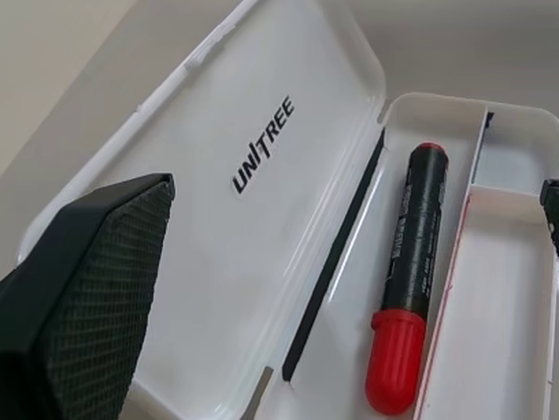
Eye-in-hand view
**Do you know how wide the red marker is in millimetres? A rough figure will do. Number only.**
17

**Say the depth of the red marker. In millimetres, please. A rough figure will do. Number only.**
207

